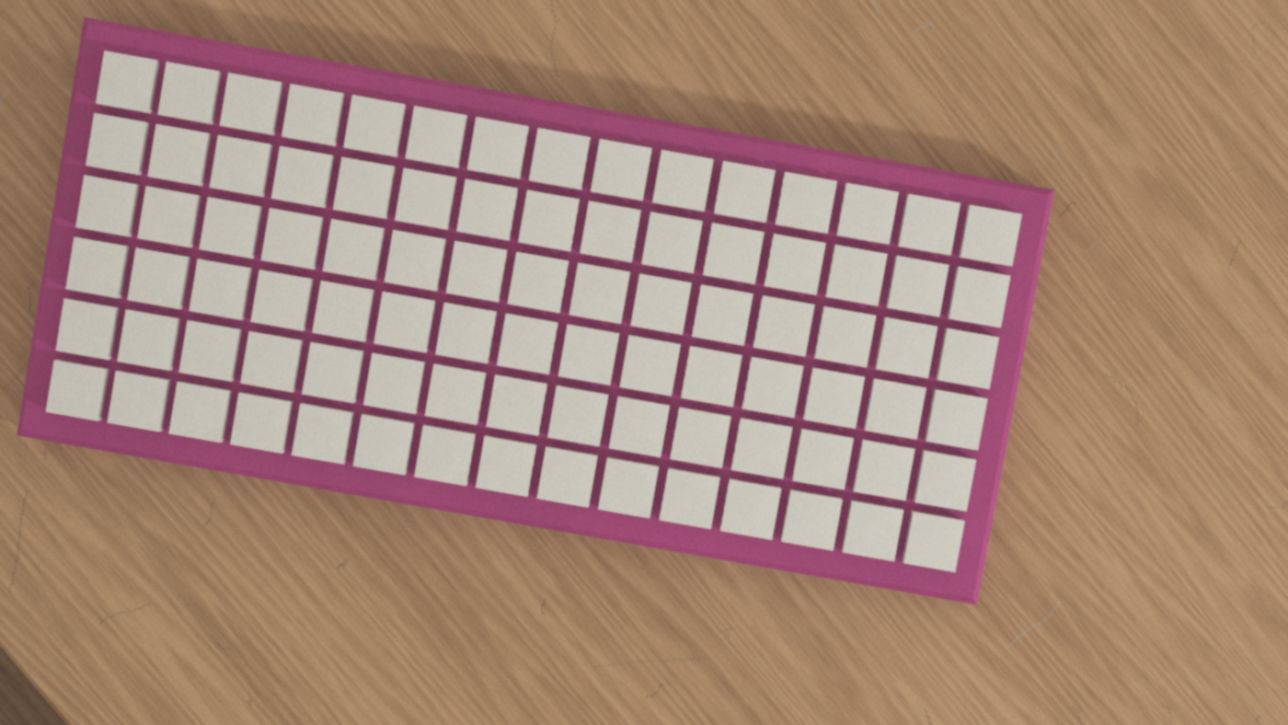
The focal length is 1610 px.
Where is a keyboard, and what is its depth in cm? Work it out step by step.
Location: (532, 311)
Edges: (50, 226), (1014, 396)
Apparent span = sqrt((1014 - 50)^2 + (396 - 226)^2) = 979 px
Physical span ≈ 29.9 cm
Distance from the camera = focal length * physical span / apparent span = 1610 * 29.9 / 979 = 49.2 cm
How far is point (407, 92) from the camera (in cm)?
49.1
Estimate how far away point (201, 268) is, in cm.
49.0
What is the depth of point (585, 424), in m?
0.492
